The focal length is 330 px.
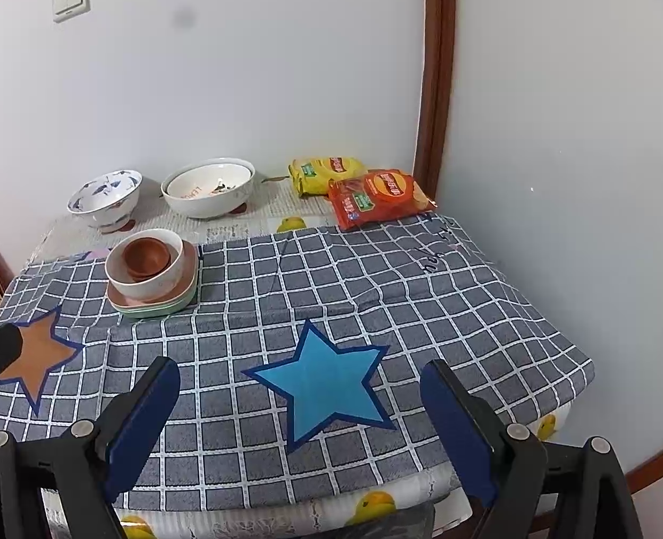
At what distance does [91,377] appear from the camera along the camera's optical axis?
322 mm

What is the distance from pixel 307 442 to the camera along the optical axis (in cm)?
30.5

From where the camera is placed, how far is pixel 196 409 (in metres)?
0.320

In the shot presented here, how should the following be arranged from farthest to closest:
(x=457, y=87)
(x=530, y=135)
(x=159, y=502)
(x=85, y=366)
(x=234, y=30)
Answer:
(x=457, y=87)
(x=234, y=30)
(x=530, y=135)
(x=85, y=366)
(x=159, y=502)

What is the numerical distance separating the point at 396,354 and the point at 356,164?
1.521 ft

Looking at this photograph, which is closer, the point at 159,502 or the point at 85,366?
the point at 159,502

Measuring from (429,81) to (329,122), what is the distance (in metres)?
0.269

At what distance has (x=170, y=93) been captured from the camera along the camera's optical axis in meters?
0.569

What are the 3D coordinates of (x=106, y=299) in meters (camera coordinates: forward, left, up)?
(0.435, 0.357, -0.048)

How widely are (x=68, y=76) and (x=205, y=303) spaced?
61.1 cm

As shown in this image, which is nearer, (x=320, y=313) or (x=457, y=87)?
(x=320, y=313)

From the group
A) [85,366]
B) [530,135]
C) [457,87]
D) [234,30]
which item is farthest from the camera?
[457,87]

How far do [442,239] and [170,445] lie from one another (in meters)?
0.539

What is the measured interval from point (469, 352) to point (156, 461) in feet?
1.288

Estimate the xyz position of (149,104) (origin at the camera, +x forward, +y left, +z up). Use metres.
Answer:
(0.567, 0.384, 0.361)

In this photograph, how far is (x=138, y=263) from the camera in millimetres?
420

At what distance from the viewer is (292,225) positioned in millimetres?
590

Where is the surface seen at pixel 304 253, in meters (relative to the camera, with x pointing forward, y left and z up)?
(0.535, 0.044, 0.026)

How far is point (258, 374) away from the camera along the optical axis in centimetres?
36.2

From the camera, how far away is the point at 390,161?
2.711 feet

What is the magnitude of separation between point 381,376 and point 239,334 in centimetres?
18.5

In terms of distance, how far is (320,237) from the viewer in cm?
56.6

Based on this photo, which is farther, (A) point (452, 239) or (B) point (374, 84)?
(B) point (374, 84)
